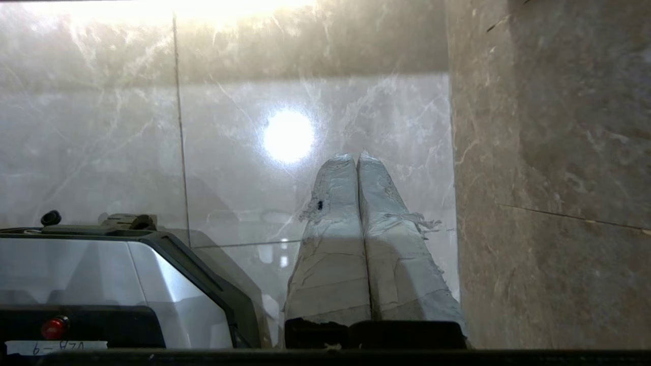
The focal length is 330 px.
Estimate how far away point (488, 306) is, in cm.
59.9
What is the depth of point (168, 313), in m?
0.423
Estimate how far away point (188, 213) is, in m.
0.644
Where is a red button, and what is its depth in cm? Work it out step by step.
Position in the image: (53, 329)
Edge pixels: (41, 328), (66, 328)
Apparent span = 66 - 41 = 25 px
True span ~ 3.0 cm
Distance from the camera = focal length * true span / apparent span = 330 * 3.0 / 25 = 39.6 cm
